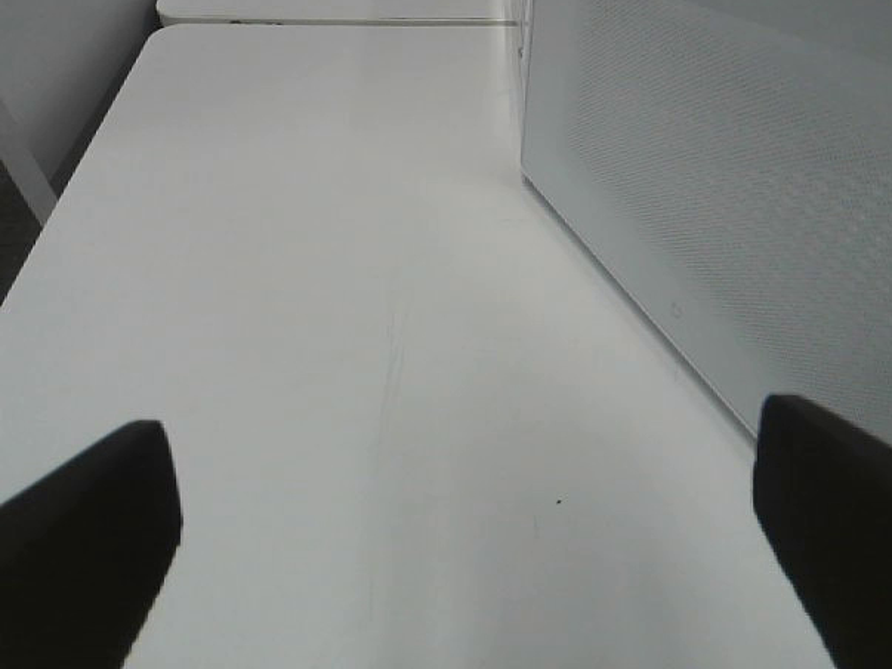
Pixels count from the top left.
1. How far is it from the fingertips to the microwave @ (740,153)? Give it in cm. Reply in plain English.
Measured at the fingertips, my distance to the microwave @ (740,153) is 25.6 cm.
